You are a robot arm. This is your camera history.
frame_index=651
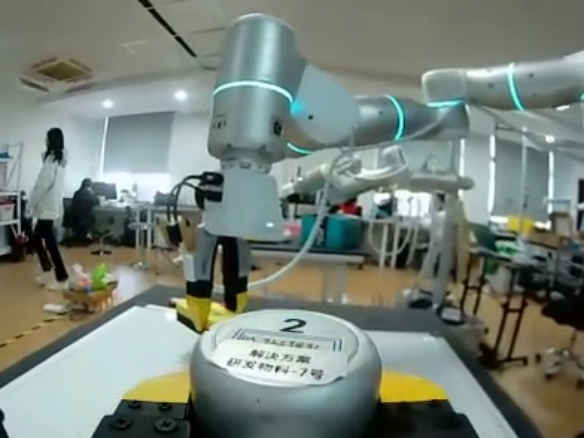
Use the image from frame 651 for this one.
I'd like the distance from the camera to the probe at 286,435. Roughly 0.06m from the viewpoint.
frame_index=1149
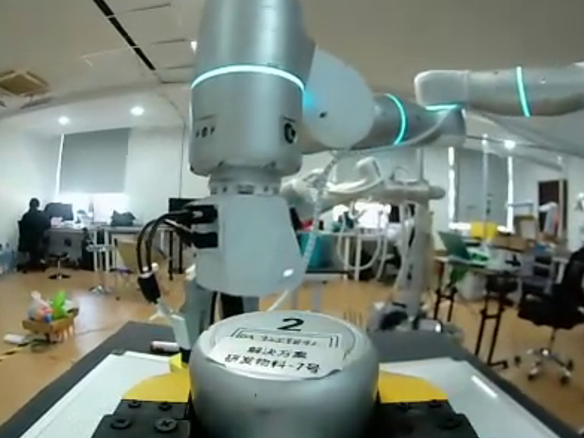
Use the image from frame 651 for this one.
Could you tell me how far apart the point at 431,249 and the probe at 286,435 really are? Straight line: 2.22m.
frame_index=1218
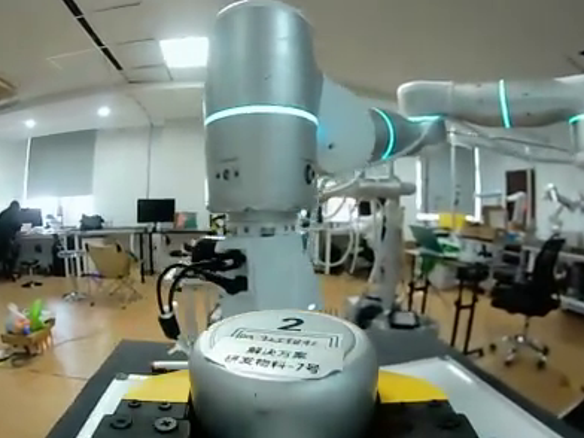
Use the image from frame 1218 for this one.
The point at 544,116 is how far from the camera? 0.44m.
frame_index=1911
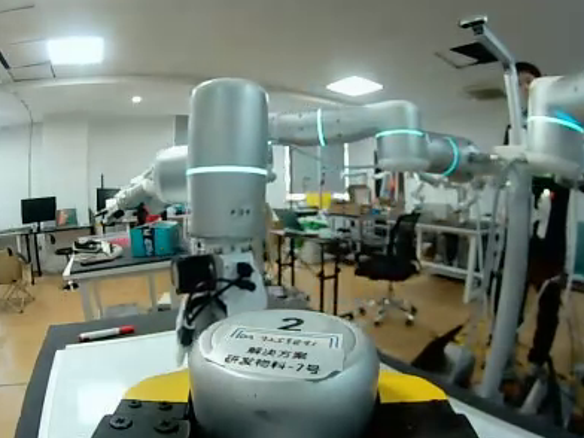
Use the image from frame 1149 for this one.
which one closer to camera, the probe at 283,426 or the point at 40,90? The probe at 283,426 is closest.
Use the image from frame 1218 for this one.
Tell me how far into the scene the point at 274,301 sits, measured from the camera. It's roughly 0.23m from the lens.
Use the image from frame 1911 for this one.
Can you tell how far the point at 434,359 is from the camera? I'd say 1.13m.
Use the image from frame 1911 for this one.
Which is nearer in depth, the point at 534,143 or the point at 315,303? The nearer one is the point at 534,143.
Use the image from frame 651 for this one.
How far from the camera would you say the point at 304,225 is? Approximately 1.63m.
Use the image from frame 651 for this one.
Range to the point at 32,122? Roughly 3.55m from the viewpoint.
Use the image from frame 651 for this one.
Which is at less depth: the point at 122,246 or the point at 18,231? The point at 18,231, I think.
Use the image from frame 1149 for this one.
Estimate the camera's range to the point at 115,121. About 4.42m.
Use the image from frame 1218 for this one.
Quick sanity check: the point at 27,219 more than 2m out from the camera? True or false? True.
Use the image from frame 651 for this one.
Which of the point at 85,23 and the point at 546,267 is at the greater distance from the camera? The more distant is the point at 85,23.
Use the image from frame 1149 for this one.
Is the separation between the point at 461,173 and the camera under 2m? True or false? False.
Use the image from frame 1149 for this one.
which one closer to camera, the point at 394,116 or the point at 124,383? The point at 124,383 is closer.
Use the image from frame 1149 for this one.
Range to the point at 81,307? 2.66m or so.
